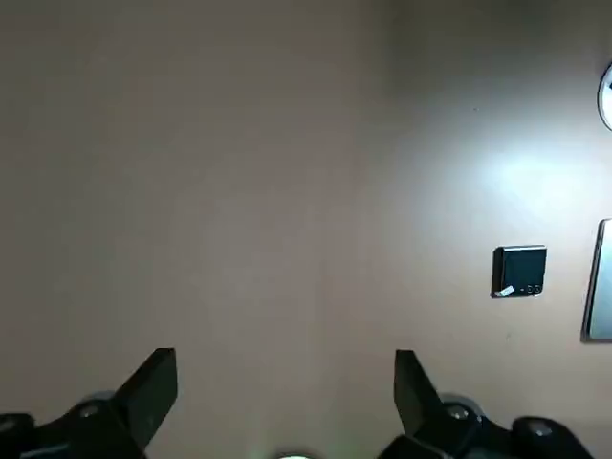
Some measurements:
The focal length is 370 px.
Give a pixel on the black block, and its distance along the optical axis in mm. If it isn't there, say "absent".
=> (520, 272), 629 millimetres
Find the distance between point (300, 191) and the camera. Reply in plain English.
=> Point (300, 191) has a depth from the camera of 608 millimetres.
